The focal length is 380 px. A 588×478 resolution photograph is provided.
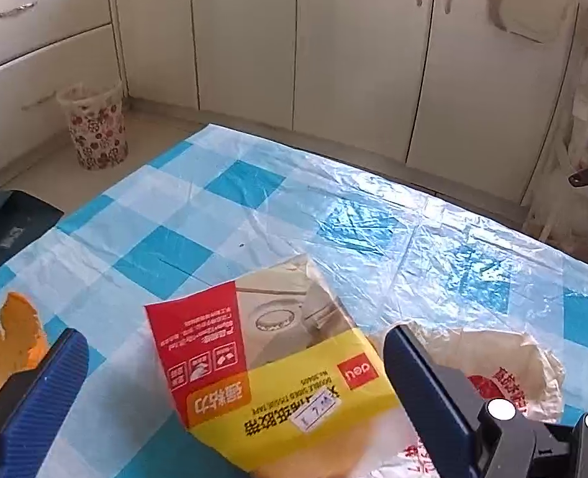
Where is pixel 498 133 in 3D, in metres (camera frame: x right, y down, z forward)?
(0.546, -0.266, 0.876)

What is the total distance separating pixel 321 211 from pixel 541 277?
205 millimetres

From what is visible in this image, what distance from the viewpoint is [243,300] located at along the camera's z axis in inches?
7.74

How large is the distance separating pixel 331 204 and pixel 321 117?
838mm

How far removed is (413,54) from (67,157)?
1.15 metres

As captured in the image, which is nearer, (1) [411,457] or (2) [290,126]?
(1) [411,457]

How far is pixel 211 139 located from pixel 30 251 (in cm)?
22.4

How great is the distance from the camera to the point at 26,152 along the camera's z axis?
1.05m

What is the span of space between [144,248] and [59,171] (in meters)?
1.08

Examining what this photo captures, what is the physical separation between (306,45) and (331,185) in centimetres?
79.7

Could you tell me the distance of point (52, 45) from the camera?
0.96 meters

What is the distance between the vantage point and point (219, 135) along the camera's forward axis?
409 mm

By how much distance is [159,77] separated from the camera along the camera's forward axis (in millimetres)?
1251

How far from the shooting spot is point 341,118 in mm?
1074

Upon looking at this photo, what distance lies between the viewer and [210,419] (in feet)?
0.51

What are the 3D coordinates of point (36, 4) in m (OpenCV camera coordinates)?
(-0.786, -0.756, 0.837)

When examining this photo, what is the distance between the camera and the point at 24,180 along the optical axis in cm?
104.0

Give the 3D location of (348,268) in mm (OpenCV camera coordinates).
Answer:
(40, 22, 278)

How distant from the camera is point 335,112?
107.1 centimetres

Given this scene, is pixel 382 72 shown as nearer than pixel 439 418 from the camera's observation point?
No

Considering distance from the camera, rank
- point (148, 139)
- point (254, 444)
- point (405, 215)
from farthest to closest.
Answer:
point (148, 139) → point (405, 215) → point (254, 444)

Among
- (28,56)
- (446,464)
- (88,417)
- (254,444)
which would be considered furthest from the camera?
(28,56)
